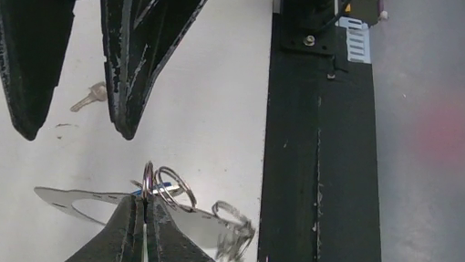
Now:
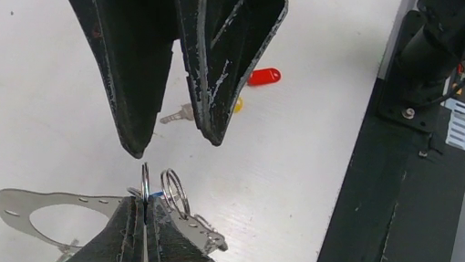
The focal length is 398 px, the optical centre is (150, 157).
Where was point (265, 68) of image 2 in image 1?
hidden
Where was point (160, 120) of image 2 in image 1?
[71, 109]
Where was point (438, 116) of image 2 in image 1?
[335, 36]
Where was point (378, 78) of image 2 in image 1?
[274, 13]
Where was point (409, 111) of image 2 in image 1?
[310, 38]
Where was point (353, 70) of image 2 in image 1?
[249, 11]
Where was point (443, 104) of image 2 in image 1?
[337, 24]
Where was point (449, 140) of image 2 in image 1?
[350, 57]
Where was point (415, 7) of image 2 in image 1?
out of view
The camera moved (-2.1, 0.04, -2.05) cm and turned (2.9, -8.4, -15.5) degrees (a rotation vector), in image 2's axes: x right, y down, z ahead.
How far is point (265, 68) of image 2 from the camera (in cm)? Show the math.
Match in image 1: hidden, so can't triangulate
Depth ≈ 48.7 cm
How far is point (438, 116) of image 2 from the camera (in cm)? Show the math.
Match in image 1: (335, 36)
Lens distortion: small
Corrected for the turn = (335, 36) rotated by (-2.9, 8.4, 15.5) degrees = (434, 114)
Parallax in x = 434 − 438 = -4 px, too small to triangulate
Depth ≈ 48.0 cm
